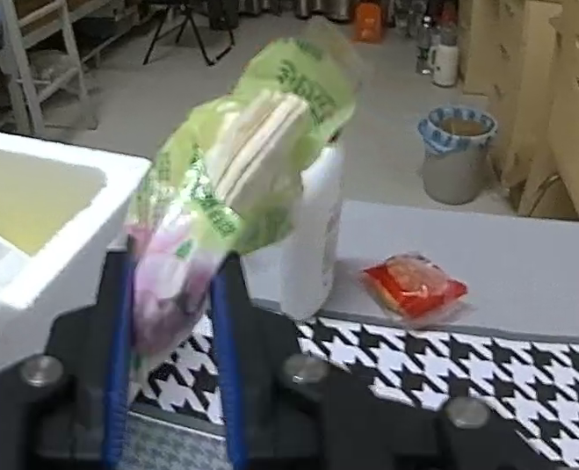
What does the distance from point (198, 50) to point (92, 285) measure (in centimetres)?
300.0

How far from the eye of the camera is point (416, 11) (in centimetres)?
296.4

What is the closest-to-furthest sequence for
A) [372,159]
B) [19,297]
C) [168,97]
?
[19,297], [372,159], [168,97]

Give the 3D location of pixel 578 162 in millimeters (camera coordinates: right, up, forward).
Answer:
(648, 124, 1067)

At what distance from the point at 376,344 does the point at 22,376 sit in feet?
1.15

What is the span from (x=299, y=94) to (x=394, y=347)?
306mm

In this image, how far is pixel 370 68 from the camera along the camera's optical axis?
2.79m

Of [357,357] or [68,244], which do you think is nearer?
[68,244]

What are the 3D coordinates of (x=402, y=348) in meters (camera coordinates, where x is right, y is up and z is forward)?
(0.087, -0.087, 0.397)

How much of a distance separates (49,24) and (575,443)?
2.22 metres

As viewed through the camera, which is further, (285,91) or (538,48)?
(538,48)

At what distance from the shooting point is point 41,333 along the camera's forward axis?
0.22m

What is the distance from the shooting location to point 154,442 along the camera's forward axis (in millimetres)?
323

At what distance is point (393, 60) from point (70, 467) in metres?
3.10

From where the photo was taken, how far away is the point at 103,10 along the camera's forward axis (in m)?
2.86

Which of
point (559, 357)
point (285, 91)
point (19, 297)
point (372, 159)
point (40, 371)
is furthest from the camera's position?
point (372, 159)

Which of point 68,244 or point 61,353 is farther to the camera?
point 68,244

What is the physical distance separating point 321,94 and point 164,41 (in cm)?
332.4

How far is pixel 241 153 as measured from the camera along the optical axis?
121 mm

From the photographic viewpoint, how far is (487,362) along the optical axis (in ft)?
1.26

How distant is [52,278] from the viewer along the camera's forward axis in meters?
0.22

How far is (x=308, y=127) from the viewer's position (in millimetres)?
125

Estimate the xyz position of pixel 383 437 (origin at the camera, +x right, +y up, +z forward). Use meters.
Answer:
(0.014, -0.029, 0.072)
